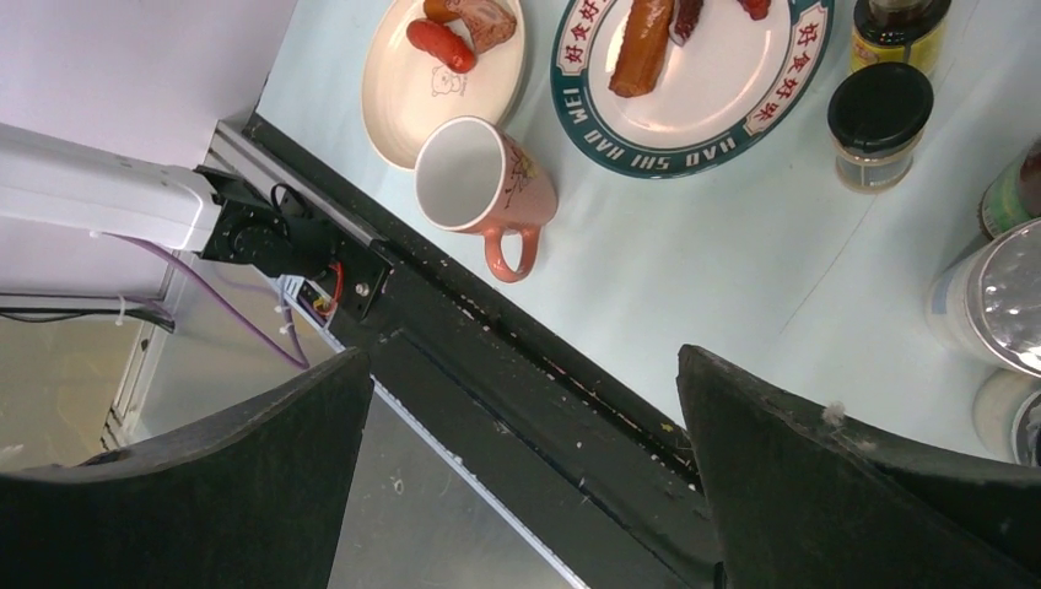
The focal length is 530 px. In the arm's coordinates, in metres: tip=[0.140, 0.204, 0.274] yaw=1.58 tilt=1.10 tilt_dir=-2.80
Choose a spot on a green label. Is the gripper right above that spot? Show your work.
Green label: at (1003, 214)
Spot straight below the gripper: (727, 357)
Error right in the image ≈ 0.143 m
Error up in the image ≈ 0.068 m
Image right, in the arm's axes = (cos(yaw), sin(yaw)) = (cos(1.58), sin(1.58)) = (-0.009, 1.000)
Image up, in the arm's axes = (-sin(yaw), cos(yaw)) = (-1.000, -0.009)
Move = error right × image right + error up × image up = 0.143 × (-0.009, 1.000) + 0.068 × (-1.000, -0.009) = (-0.069, 0.142) m
Target = tip + move = (0.140, 0.204) + (-0.069, 0.142) = (0.071, 0.346) m
Length of the move = √((-0.069)² + 0.142²) = 0.158 m
Lined up (within 0.02 m)? 0.158 ≥ 0.02, so no
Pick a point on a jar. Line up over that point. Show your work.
Jar: at (879, 109)
Spot straight below the gripper: (727, 357)
Error right in the image ≈ 0.095 m
Error up in the image ≈ 0.112 m
Image right, in the arm's axes = (cos(yaw), sin(yaw)) = (cos(1.58), sin(1.58)) = (-0.009, 1.000)
Image up, in the arm's axes = (-sin(yaw), cos(yaw)) = (-1.000, -0.009)
Move = error right × image right + error up × image up = 0.095 × (-0.009, 1.000) + 0.112 × (-1.000, -0.009) = (-0.113, 0.094) m
Target = tip + move = (0.140, 0.204) + (-0.113, 0.094) = (0.027, 0.298) m
Length of the move = √((-0.113)² + 0.094²) = 0.147 m
Lined up before the move (within 0.02 m)? 0.147 ≥ 0.02, so no
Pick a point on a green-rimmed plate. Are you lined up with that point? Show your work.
Green-rimmed plate: at (667, 134)
Spot straight below the gripper: (727, 357)
Error right in the image ≈ -0.032 m
Error up in the image ≈ 0.164 m
Image right, in the arm's axes = (cos(yaw), sin(yaw)) = (cos(1.58), sin(1.58)) = (-0.009, 1.000)
Image up, in the arm's axes = (-sin(yaw), cos(yaw)) = (-1.000, -0.009)
Move = error right × image right + error up × image up = -0.032 × (-0.009, 1.000) + 0.164 × (-1.000, -0.009) = (-0.164, -0.033) m
Target = tip + move = (0.140, 0.204) + (-0.164, -0.033) = (-0.024, 0.171) m
Length of the move = √((-0.164)² + (-0.033)²) = 0.167 m
Lined up (within 0.02 m)? 0.167 ≥ 0.02, so no
